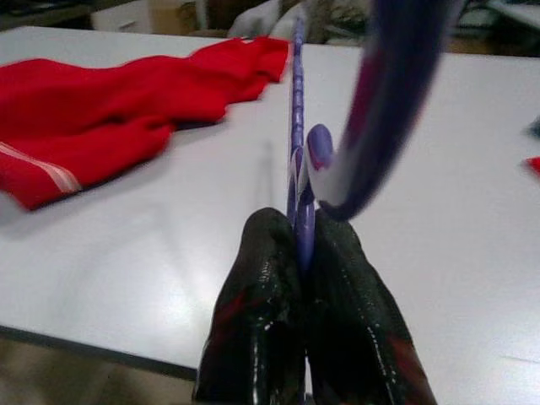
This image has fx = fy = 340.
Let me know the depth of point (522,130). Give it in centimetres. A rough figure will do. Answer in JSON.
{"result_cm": 38}
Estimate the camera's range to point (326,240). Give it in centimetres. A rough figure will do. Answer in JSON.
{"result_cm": 7}
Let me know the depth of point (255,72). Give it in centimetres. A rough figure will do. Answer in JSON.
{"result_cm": 49}
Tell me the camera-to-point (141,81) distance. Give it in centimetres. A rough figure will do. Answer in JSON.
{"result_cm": 35}
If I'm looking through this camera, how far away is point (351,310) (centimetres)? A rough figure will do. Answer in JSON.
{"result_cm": 6}
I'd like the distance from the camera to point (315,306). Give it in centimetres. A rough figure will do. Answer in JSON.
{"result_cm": 7}
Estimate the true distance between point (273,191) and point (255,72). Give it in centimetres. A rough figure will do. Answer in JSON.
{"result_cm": 26}
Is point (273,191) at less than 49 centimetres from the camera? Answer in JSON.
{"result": true}
